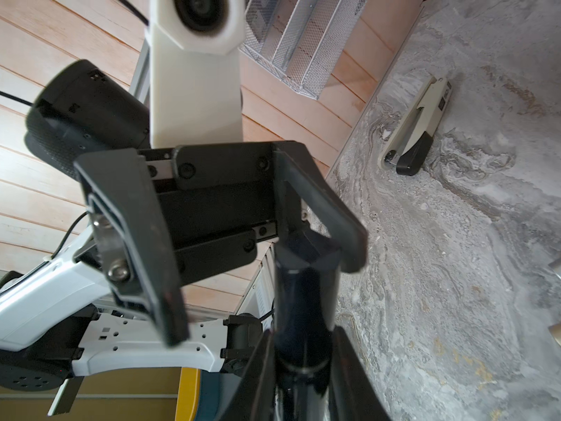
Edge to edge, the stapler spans 2 inches.
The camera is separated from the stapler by 14 inches.
